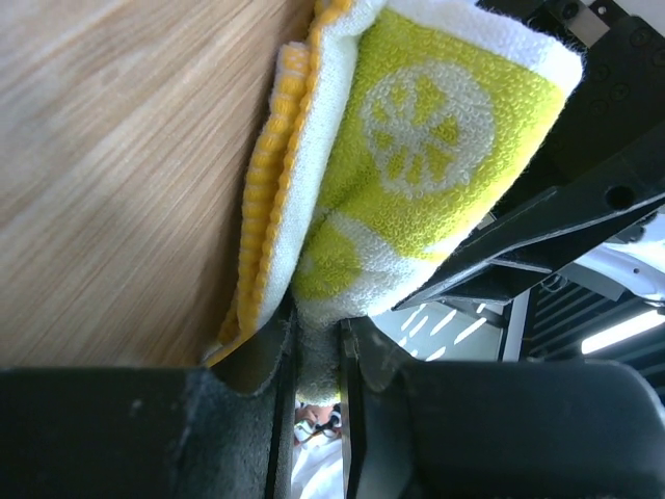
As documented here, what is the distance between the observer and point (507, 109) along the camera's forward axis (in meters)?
0.087

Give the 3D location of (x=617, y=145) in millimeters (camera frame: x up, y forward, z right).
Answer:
(42, 158, 111)

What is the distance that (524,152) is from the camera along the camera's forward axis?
92 mm

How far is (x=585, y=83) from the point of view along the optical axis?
0.159 m

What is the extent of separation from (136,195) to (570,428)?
0.060 m

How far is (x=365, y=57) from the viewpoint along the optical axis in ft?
0.323

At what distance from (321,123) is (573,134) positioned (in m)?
0.123

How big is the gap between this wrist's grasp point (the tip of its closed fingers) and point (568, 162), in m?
0.118

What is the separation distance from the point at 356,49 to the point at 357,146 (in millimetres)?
23

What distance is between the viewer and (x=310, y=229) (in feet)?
0.387

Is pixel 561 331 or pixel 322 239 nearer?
pixel 322 239

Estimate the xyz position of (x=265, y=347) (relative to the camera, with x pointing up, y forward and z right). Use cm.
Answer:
(-2.2, 9.2, -1.5)

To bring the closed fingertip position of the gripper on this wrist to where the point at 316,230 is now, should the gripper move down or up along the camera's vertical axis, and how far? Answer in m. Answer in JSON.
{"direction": "up", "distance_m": 0.024}

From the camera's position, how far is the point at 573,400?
3.3 centimetres

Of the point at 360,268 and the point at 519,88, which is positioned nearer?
the point at 519,88

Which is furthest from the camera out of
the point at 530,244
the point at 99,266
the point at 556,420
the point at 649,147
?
the point at 530,244

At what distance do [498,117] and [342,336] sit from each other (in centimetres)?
6.2

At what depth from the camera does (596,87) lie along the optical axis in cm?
15.7

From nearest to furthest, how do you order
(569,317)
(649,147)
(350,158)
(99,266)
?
(99,266)
(350,158)
(649,147)
(569,317)

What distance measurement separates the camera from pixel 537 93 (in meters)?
0.084

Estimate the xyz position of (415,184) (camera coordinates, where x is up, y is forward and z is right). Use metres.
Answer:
(0.017, 0.101, 0.020)

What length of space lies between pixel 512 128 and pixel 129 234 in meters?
0.079

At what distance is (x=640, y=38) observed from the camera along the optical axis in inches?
5.79

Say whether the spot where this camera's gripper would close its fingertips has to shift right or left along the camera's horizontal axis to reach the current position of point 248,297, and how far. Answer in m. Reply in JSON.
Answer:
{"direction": "left", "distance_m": 0.019}

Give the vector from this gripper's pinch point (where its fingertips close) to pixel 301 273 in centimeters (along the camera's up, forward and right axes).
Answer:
(1.2, -3.0, -0.6)

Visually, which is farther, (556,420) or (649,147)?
(649,147)
